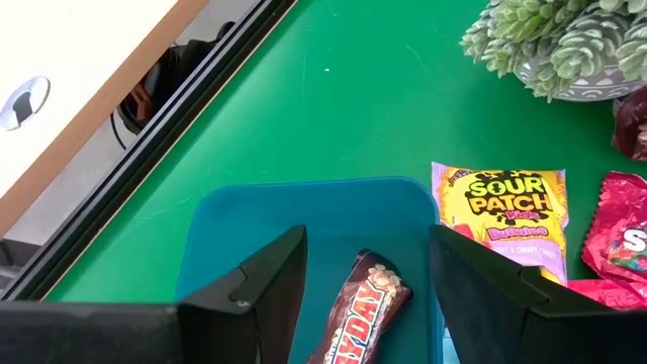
<question>dist the brown bar at (360,309) to the blue tray at (302,211)?</question>
<answer>6.5 cm</answer>
<question>Camera-to-blue tray at (302,211) range?</question>
<answer>19.9 cm</answer>
<question>Answer this for the image: pixel (627,305) closer to the camera than pixel (460,315)? Return a boolean.</question>
<answer>false</answer>
<question>Camera distance of the brown bar at (360,309)?</question>
<answer>16.9 cm</answer>
<question>Check whether the distance from the camera to pixel (364,339) exceeds 33 cm. Return a boolean.</question>
<answer>false</answer>
